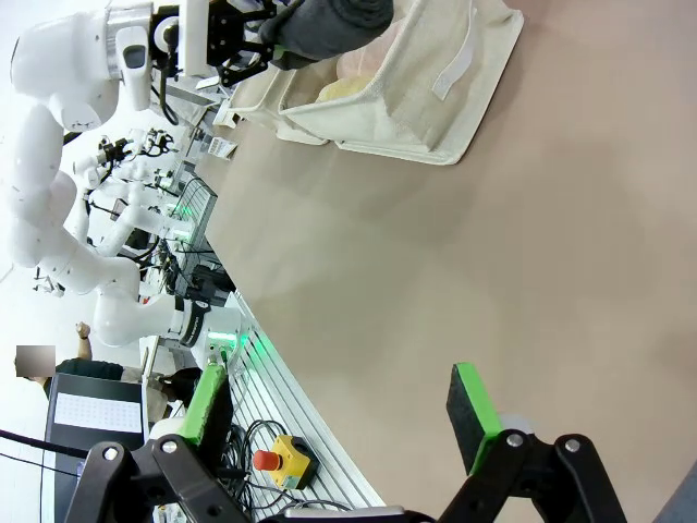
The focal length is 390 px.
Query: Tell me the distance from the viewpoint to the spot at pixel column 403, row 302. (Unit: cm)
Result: 39.5 cm.
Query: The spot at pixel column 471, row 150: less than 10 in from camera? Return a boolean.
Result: False
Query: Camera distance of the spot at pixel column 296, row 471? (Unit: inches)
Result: 24.8 in.
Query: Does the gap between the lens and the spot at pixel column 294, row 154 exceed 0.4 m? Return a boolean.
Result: True
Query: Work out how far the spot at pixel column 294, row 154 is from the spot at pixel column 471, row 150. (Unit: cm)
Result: 43.8 cm.
